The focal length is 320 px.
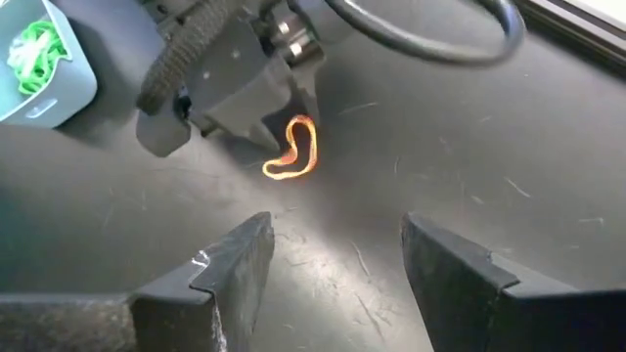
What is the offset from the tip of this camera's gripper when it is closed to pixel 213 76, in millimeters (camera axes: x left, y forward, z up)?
(64, 64, 72)

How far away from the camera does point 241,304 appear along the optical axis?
2.84 inches

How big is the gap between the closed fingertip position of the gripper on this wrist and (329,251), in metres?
0.185

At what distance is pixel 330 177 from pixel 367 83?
0.313ft

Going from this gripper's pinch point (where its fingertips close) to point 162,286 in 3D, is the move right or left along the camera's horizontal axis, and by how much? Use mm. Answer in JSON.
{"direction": "left", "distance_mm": 39}

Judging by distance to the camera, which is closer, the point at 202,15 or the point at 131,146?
the point at 202,15

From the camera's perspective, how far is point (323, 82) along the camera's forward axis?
12.15 inches

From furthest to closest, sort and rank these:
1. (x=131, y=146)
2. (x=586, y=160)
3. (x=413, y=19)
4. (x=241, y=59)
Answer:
1. (x=131, y=146)
2. (x=413, y=19)
3. (x=586, y=160)
4. (x=241, y=59)

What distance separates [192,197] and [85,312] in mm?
302

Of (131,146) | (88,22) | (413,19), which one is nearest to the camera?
(413,19)

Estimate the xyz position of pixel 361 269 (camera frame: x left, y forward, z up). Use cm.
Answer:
(-4.3, 28.0, -8.3)

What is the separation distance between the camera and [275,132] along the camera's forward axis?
311mm

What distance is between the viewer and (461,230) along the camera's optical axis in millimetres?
269

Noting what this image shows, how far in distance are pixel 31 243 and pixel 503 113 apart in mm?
503

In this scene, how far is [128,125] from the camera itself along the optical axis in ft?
1.136

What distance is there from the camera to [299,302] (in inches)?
11.29

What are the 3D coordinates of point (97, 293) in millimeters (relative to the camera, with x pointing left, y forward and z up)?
(224, 328, -123)

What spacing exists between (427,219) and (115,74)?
14.45 inches

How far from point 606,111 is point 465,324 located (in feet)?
0.963

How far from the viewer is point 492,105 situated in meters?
0.276

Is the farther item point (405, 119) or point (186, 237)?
point (186, 237)

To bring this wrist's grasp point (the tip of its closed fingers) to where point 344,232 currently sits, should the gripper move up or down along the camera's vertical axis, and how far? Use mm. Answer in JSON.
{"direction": "down", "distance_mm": 33}

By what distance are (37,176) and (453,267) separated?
1.491 ft

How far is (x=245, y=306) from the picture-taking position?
76 mm

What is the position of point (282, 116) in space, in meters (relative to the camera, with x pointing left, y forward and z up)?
(0.030, 0.311, 0.057)

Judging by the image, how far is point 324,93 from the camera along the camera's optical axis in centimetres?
30.7

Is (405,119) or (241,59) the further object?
(405,119)
